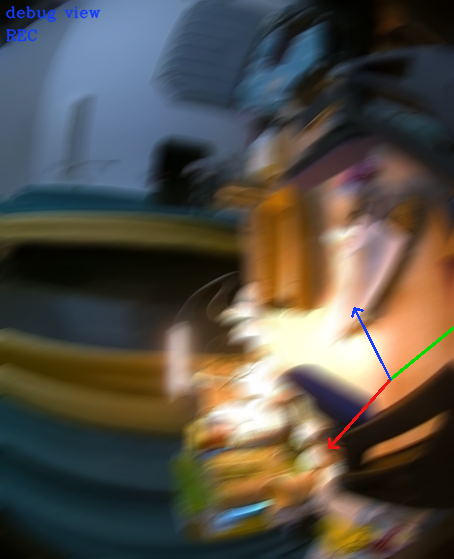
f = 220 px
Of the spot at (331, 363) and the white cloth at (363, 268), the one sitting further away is the spot at (331, 363).
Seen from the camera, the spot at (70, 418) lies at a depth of 41.0 centimetres.
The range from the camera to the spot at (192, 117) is 167.1 centimetres.
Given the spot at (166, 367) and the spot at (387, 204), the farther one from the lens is the spot at (166, 367).
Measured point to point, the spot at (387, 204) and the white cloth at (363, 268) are 9.9 centimetres apart.
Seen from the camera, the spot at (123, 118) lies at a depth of 149.7 centimetres.
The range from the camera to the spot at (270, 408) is 42.8 centimetres.
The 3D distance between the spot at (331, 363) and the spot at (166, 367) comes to 47.2 centimetres.
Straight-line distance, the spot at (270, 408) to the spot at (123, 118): 248.1 centimetres.
